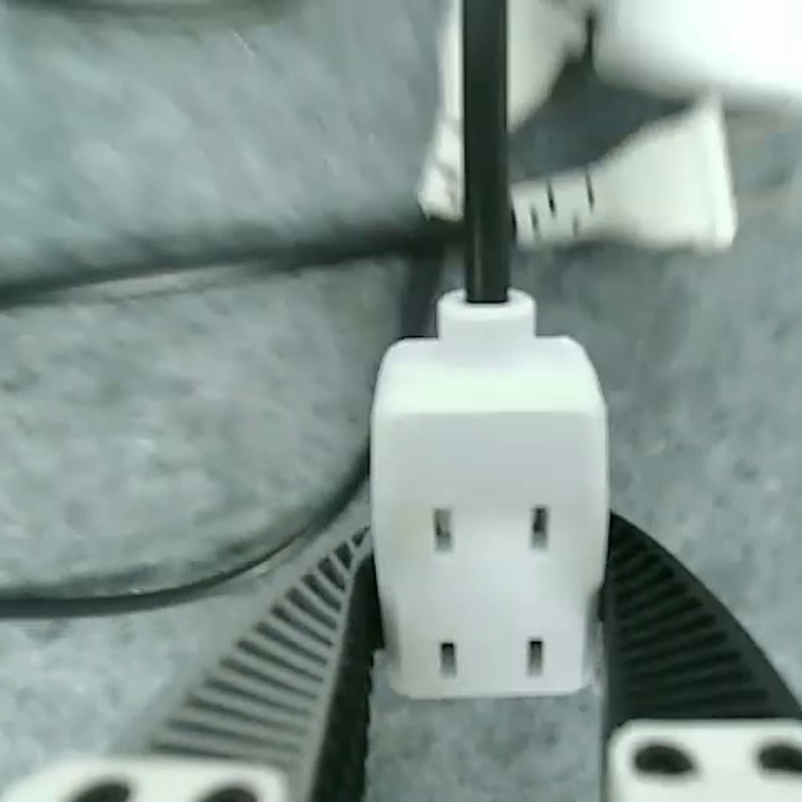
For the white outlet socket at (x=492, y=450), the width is 3.1 centimetres.
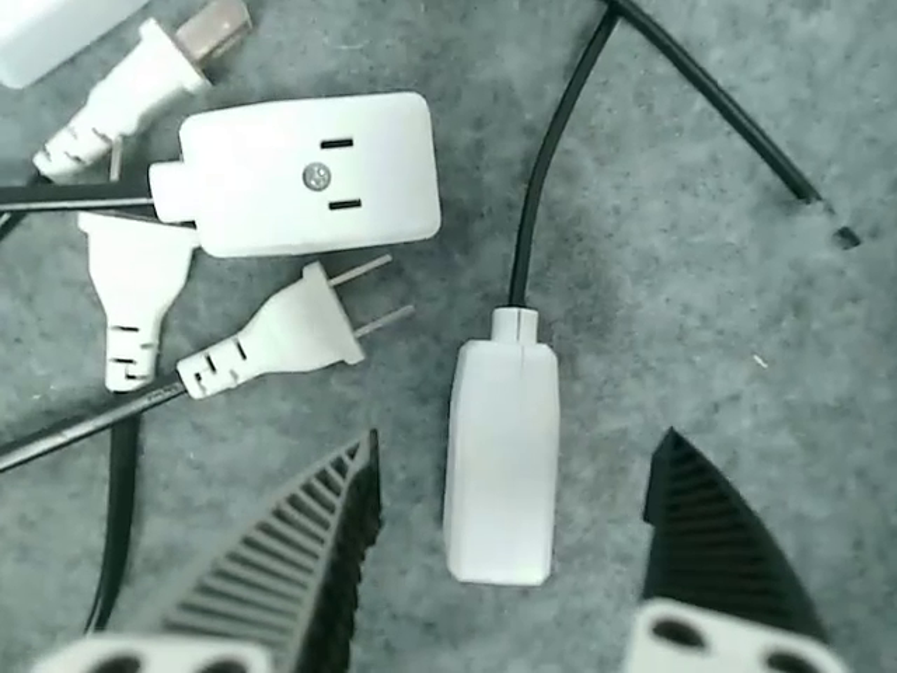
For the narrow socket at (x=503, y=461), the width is 2.4 centimetres.
